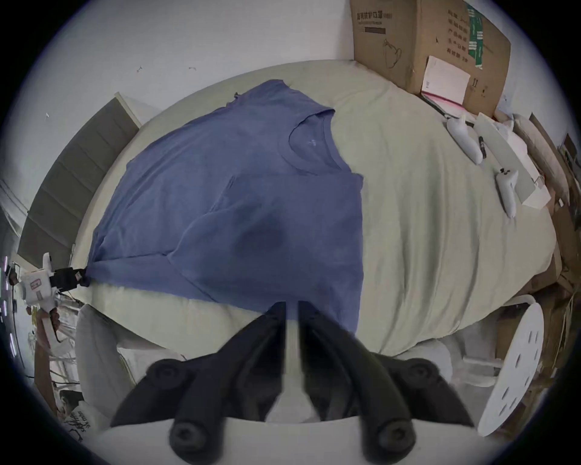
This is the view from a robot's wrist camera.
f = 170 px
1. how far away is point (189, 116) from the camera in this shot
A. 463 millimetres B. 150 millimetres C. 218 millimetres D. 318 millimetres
A.
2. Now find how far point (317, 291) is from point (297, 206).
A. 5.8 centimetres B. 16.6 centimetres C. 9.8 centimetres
C.
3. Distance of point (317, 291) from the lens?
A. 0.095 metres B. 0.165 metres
B.
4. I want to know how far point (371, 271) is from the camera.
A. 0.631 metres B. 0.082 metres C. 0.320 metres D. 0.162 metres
D.
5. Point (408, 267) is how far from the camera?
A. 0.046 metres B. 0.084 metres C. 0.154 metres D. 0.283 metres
C.
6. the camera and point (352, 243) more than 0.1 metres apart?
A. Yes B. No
A.
